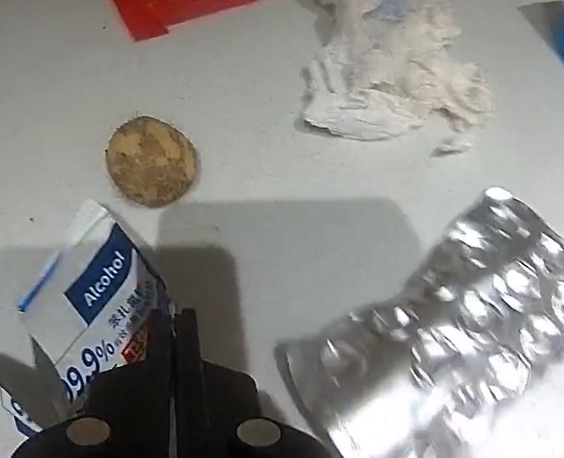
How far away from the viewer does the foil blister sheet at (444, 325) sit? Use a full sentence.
The camera is separated from the foil blister sheet at (444, 325) by 17.1 centimetres.
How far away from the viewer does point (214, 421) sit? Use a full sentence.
The camera is separated from point (214, 421) by 9.2 centimetres.
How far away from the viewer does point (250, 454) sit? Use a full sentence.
The camera is separated from point (250, 454) by 8.2 centimetres.
